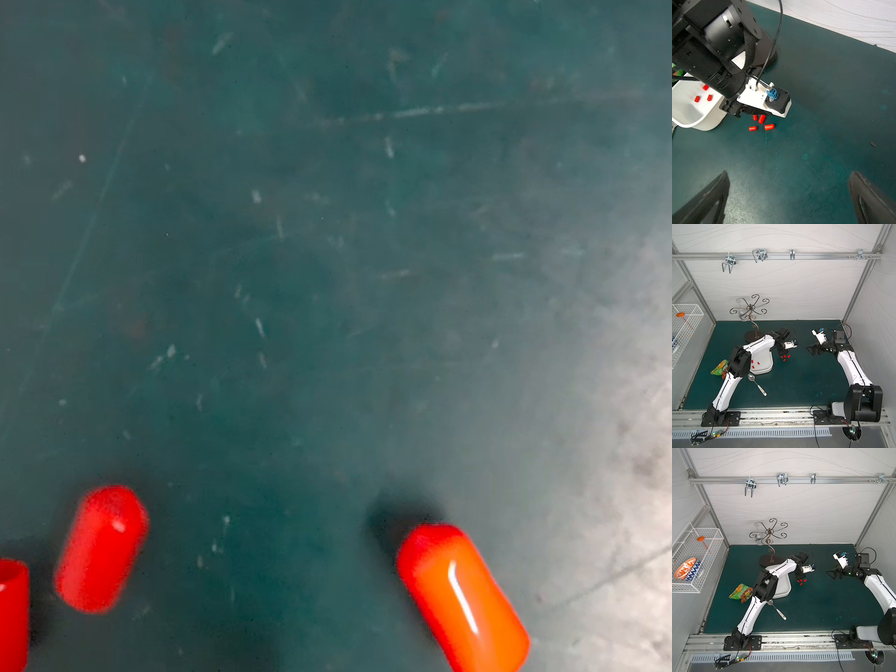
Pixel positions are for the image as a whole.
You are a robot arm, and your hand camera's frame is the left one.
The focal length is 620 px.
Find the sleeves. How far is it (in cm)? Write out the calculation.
Pixel: (461, 607)
Endpoints: (428, 623), (497, 584)
Span in the image = √((497 - 428)² + (623 - 584)²) = 79 px
Actual span ≈ 1.2 cm
Depth = focal length × actual span / span in the image = 620 × 1.2 / 79 = 9.4 cm
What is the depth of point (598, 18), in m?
0.09
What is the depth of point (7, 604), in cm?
10.2
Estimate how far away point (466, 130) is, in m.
0.09
